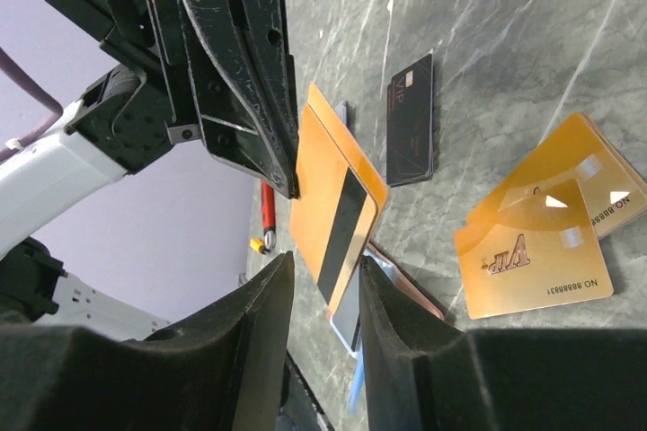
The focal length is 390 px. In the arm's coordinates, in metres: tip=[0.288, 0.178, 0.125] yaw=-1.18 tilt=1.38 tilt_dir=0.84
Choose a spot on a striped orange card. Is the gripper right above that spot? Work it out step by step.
Striped orange card: pixel (332, 206)
Where the gripper would land: (532, 270)
Gap right in the image: about 0.005 m, ignoring height (the point only appears left of the landing spot because of the viewpoint)
Gap up in the image: about 0.021 m
Image right, in the arm's axes = (cos(yaw), sin(yaw)) = (cos(-1.18), sin(-1.18)) = (0.381, -0.925)
Image up, in the arm's axes = (-sin(yaw), cos(yaw)) = (0.925, 0.381)
Move = gap right * image right + gap up * image up = 0.005 * (0.381, -0.925) + 0.021 * (0.925, 0.381) = (0.021, 0.003) m
Goal = tip + move = (0.288, 0.178) + (0.021, 0.003) = (0.309, 0.181) m
Distance to move = sqrt(0.021^2 + 0.003^2) = 0.021 m
Lined up (within 0.02 m)? 0.021 >= 0.02, so no
